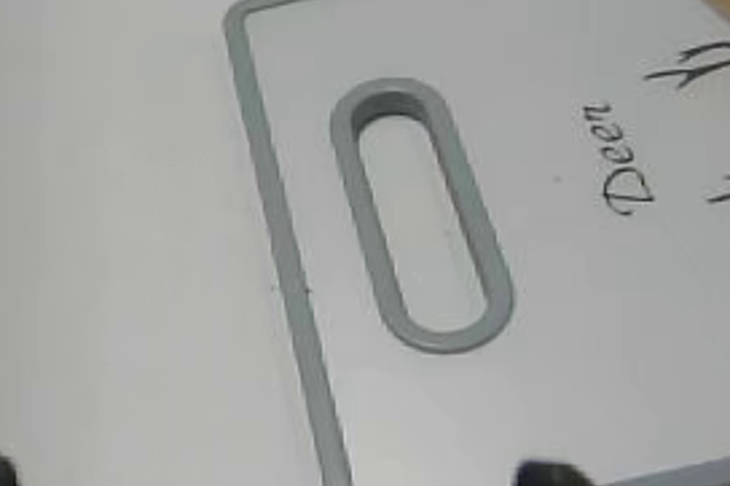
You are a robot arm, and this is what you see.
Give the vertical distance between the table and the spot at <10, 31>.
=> 0.0 cm
